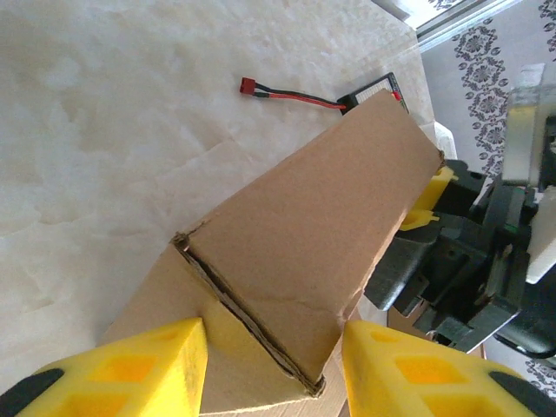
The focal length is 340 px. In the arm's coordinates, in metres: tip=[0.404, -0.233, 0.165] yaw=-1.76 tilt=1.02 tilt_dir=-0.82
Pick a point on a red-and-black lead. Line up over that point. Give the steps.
Red-and-black lead: at (295, 96)
Where the gripper would land: (275, 336)
Offset right in the image ≈ 0.149 m
Offset up in the image ≈ 0.217 m
Image right, in the arm's axes = (cos(yaw), sin(yaw)) = (cos(-1.76), sin(-1.76)) = (-0.188, -0.982)
Image up, in the arm's axes = (-sin(yaw), cos(yaw)) = (0.982, -0.188)
Move = offset right * image right + offset up * image up = 0.149 * (-0.188, -0.982) + 0.217 * (0.982, -0.188) = (0.185, -0.187) m
New position = tip + move = (0.404, -0.233) + (0.185, -0.187) = (0.589, -0.420) m
Distance to move = sqrt(0.185^2 + (-0.187)^2) = 0.263 m
Lined up before moving (within 0.02 m)? 0.263 >= 0.02, so no
